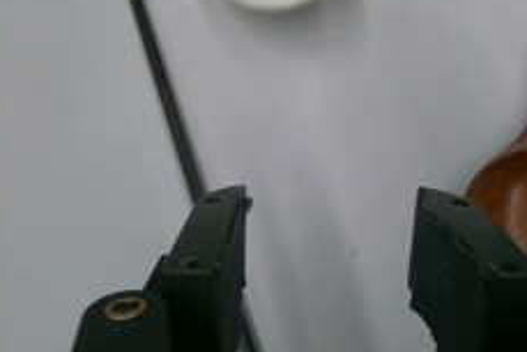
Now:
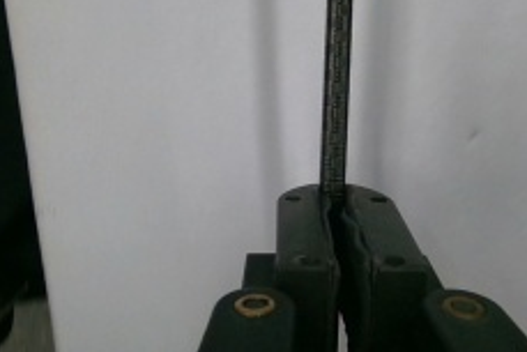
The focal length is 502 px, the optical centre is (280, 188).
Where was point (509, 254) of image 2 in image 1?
[403, 349]
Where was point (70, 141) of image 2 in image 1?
[15, 314]
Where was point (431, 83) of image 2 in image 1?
[312, 219]
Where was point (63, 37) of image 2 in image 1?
[5, 227]
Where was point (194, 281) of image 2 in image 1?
out of view
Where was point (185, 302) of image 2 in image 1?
out of view
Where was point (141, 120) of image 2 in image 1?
[76, 286]
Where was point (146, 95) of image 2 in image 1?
[79, 264]
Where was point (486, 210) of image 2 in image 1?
[377, 315]
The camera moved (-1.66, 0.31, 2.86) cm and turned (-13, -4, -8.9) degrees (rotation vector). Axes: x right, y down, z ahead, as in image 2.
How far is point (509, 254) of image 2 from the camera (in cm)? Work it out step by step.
Same point in image 1: (403, 349)
Lens distortion: small
Corrected for the turn = (403, 349) rotated by (13, 4, 8.9) degrees = (417, 251)
Parallax in x = 417 - 509 = -92 px
Pixels from centre = 417 - 280 = 137 px
Depth = (focal length * move right - pixels from centre * move ahead) / parallax = (502 * (-1.66) - 137 * 2.86) / (-92) = (-833.32 - 391.82) / (-92) = -1225.14 / (-92) = 13.3 cm
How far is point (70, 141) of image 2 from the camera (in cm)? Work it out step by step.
Same point in image 1: (15, 314)
Lens distortion: small
Corrected for the turn = (15, 314) rotated by (13, 4, 8.9) degrees = (57, 159)
Parallax in y = 159 - 141 = 18 px
Pixels from centre = 159 - 188 = -29 px
Depth = (focal length * move down - pixels from centre * move ahead) / parallax = (502 * 0.31 - (-29) * 2.86) / 18 = (155.62 - (-82.94)) / 18 = 238.56 / 18 = 13.3 cm
